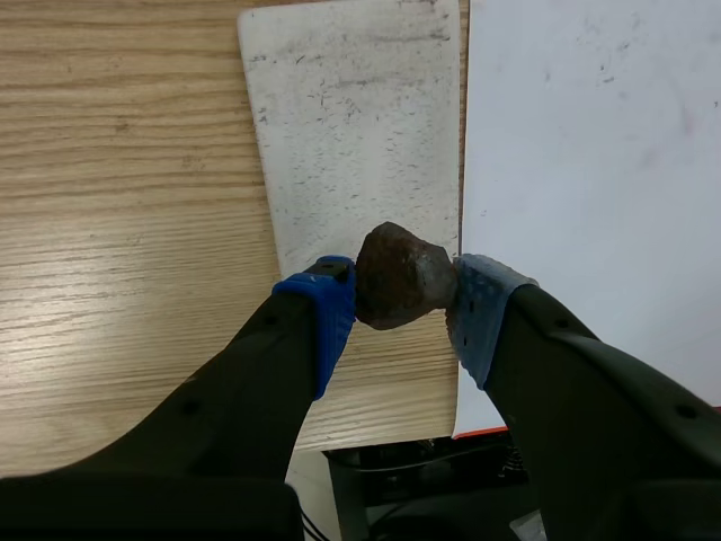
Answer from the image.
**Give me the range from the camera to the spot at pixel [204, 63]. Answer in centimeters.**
12.8

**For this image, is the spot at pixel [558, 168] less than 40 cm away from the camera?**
yes

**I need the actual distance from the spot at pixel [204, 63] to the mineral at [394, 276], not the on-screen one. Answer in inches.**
3.3

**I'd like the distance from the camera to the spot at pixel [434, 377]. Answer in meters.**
0.191

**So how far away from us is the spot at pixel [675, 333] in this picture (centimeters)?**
19.0

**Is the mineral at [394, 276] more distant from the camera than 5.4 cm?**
yes

